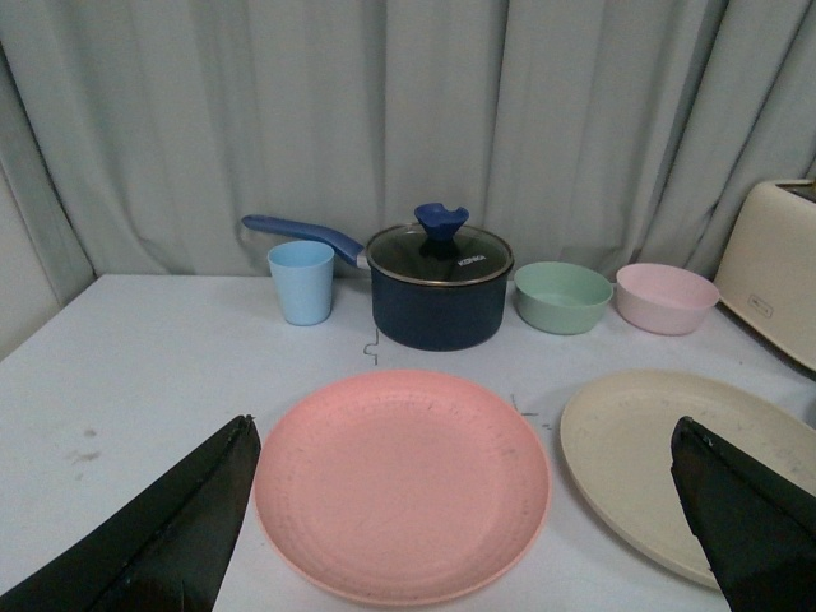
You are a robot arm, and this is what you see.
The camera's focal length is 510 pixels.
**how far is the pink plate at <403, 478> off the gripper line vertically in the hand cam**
25.5 centimetres down

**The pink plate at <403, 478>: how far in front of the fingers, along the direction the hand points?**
21.5 centimetres

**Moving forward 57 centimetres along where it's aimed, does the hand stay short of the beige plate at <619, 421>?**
no

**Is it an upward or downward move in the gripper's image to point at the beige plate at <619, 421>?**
down

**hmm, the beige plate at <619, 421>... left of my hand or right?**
right

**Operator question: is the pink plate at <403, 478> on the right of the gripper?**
no

